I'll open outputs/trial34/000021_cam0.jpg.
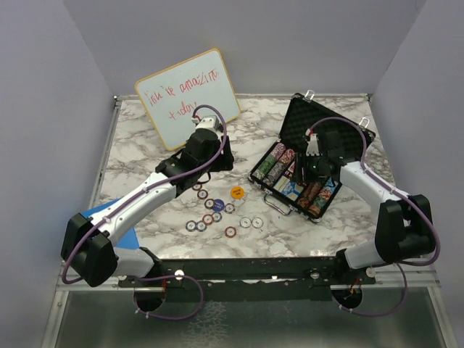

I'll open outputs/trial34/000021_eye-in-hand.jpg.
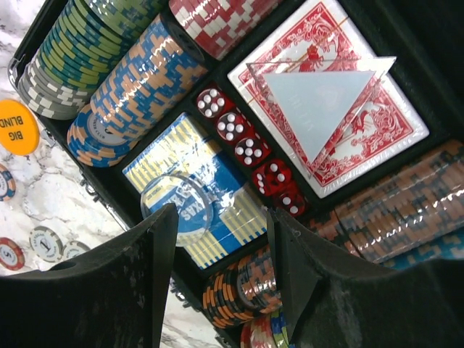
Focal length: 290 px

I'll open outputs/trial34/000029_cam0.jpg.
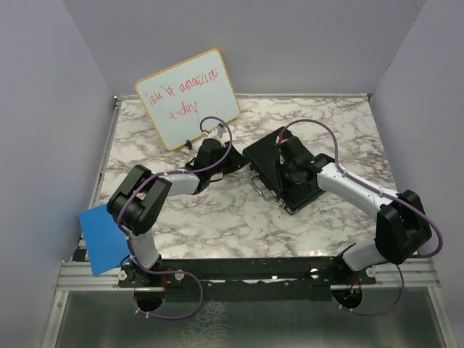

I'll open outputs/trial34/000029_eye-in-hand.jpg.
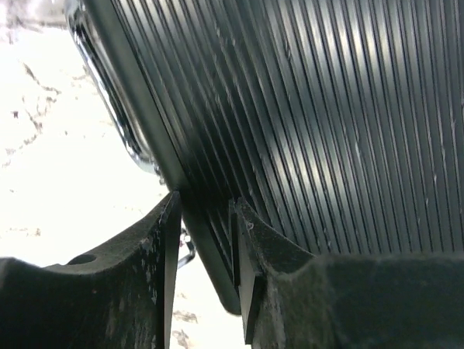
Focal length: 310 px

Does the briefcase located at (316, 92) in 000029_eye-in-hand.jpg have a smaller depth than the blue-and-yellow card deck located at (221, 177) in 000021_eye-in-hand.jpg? yes
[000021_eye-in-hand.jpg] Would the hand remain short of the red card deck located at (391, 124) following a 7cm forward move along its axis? no
